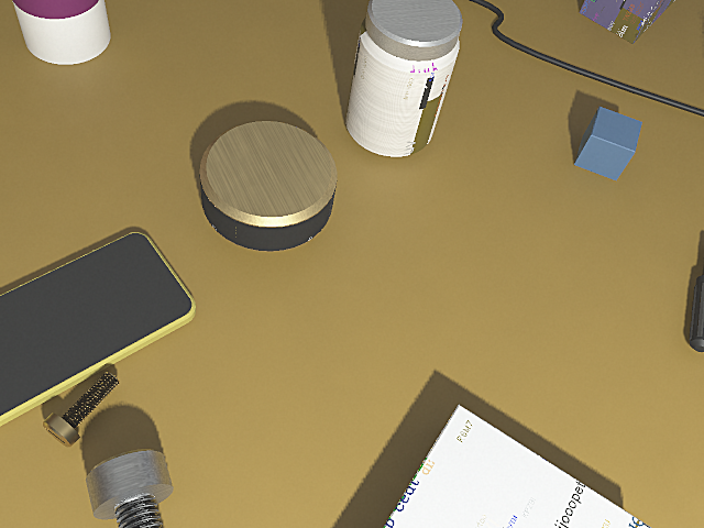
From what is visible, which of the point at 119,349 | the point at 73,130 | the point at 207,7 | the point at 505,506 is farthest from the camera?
the point at 207,7

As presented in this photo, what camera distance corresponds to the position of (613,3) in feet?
2.016

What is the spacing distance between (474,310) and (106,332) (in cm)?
21.9

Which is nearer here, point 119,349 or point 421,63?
point 119,349

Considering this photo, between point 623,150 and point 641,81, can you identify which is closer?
point 623,150

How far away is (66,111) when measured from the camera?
0.510 m

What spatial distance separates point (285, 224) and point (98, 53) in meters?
0.218

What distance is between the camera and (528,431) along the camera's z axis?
0.424 meters

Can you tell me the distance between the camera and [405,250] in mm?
482

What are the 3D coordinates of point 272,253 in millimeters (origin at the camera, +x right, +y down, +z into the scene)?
(-50, -7, 468)

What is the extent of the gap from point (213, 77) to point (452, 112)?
17.8 cm

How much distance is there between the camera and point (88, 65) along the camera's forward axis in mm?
536

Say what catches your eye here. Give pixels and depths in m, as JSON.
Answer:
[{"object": "can", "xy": [267, 185], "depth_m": 0.452}, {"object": "bolt", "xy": [79, 410], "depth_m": 0.386}, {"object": "jar", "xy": [402, 74], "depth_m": 0.454}, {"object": "cube", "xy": [608, 143], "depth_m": 0.515}]

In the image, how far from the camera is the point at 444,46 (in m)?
0.446

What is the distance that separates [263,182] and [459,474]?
205mm

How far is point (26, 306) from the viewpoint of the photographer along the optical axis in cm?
41.9

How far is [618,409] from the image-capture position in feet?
1.439

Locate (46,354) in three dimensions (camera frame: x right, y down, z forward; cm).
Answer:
(-16.6, 4.9, 40.4)
